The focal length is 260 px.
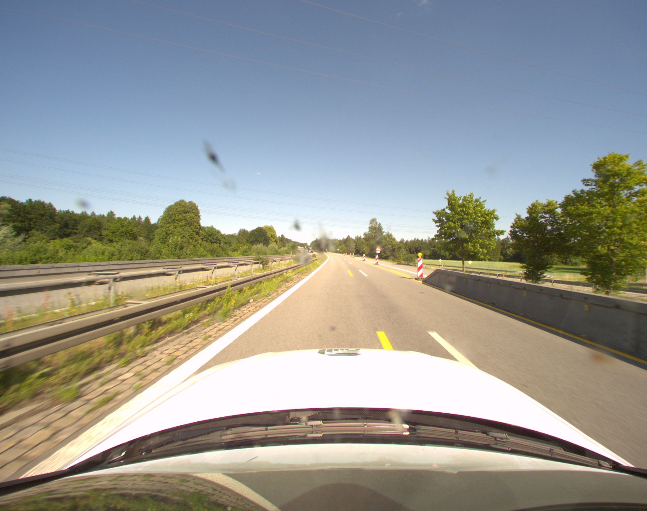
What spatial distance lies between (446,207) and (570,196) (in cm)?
1196

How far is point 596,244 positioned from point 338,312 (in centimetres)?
1325

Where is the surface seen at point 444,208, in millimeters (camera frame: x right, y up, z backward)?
(11924, 4533, -24637)

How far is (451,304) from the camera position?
22.9 feet

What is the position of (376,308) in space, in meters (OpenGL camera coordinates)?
(1.40, -1.38, -6.66)

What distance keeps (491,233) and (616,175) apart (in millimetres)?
12641

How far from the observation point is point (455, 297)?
8.00 m

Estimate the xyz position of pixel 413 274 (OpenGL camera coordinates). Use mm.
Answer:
(5882, -1212, -16505)

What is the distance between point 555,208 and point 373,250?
178ft

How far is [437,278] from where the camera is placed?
1131 cm

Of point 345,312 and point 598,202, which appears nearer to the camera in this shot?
point 345,312

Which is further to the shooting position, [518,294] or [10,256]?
[10,256]

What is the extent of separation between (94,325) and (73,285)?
2.38m

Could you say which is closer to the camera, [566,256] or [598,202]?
[598,202]

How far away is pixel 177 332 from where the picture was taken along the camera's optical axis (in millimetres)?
4904

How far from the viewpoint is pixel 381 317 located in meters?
5.85

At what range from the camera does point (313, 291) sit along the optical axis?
10.1 meters

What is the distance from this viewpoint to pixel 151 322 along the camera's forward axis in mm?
4598

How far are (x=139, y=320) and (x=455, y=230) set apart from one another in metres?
28.7

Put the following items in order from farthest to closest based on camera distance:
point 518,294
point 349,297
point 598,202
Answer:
point 598,202 > point 349,297 > point 518,294

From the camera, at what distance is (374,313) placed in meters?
6.24

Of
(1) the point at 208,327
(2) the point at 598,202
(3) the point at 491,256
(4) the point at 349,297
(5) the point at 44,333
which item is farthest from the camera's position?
(3) the point at 491,256

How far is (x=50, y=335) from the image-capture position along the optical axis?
116 inches
